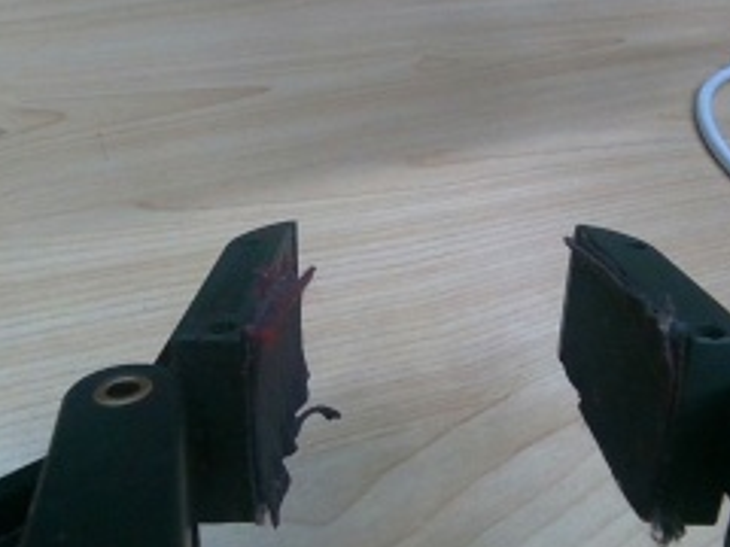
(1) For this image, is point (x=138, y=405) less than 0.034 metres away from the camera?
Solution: no
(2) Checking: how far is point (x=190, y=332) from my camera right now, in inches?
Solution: roughly 3.0 inches
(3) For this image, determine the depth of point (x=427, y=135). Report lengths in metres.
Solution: roughly 0.242 metres
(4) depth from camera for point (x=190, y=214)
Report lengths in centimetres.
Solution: roughly 20.2 centimetres
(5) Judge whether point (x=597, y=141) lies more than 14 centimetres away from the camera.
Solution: yes
